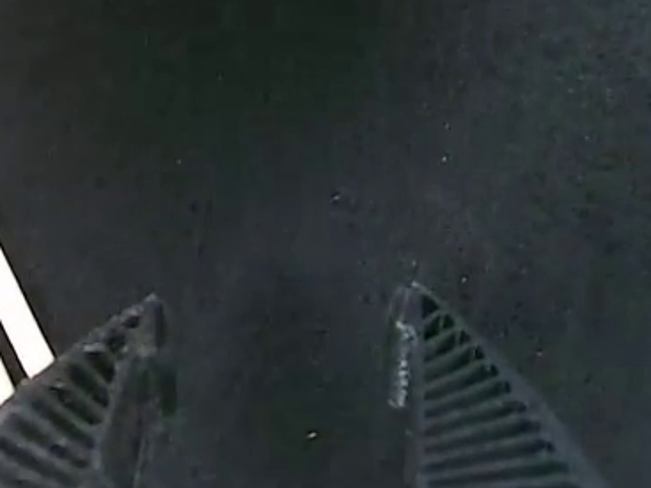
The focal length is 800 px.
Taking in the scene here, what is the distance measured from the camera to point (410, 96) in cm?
18.1

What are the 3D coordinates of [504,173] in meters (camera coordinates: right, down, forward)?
(0.040, -0.016, 0.186)

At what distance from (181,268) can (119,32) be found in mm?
52

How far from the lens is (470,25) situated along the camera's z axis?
0.19 metres

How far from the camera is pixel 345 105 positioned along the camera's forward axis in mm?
177

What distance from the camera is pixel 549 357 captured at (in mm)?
184

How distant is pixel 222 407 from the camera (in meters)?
0.16

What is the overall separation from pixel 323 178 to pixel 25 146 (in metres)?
0.06

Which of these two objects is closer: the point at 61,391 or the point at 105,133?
the point at 61,391

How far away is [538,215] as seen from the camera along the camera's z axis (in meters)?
0.19

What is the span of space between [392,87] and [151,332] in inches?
3.35

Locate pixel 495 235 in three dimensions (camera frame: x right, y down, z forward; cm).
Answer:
(3.7, -0.2, 18.4)

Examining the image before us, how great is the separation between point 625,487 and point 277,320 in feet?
0.28

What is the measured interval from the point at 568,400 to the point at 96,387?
0.372ft

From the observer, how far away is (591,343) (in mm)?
187

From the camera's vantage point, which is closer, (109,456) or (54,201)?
(109,456)

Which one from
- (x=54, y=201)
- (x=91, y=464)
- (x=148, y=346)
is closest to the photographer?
(x=91, y=464)

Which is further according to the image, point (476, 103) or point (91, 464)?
point (476, 103)

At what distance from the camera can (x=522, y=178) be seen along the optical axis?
0.613 ft

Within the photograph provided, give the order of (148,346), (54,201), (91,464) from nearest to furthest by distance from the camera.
(91,464), (148,346), (54,201)

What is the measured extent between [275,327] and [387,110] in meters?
0.05

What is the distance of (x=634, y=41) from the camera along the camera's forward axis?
7.84 inches

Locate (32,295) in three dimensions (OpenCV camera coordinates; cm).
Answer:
(-5.8, 1.0, 15.4)
